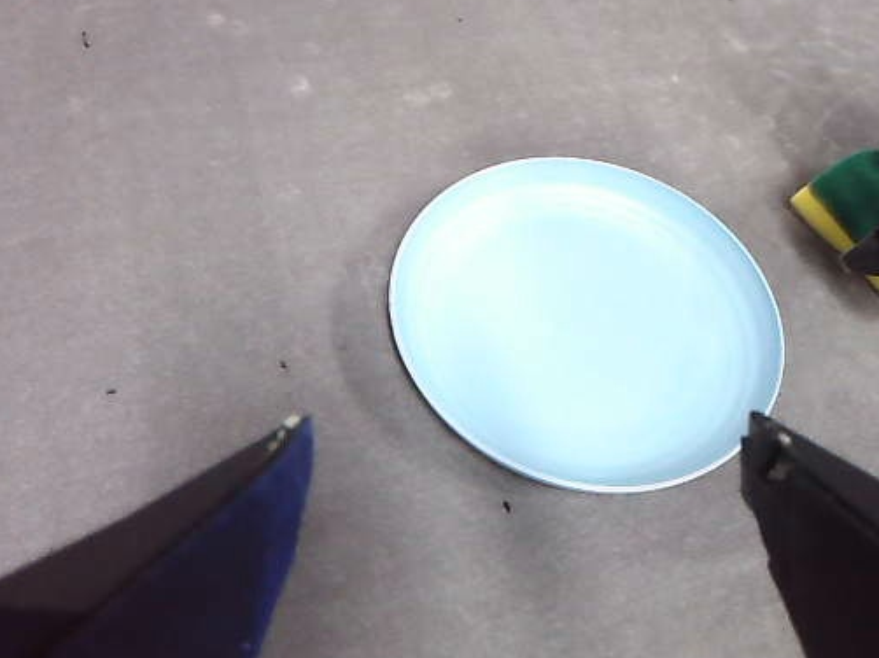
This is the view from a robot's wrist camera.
Give the distance from the end effector fingertips to the plate seen at [585, 319]. Answer in centimetres. Answer: About 28.5 centimetres.
Give the horizontal offset in the image from the fingertips to the cloth seen at [864, 195]. Answer in centimetres. Answer: Roughly 19.3 centimetres right for the cloth seen at [864, 195].
How far is the cloth seen at [864, 195] in front of your fingers, counting only the gripper's forward direction (centimetres)? Answer: 33.3 centimetres ahead.
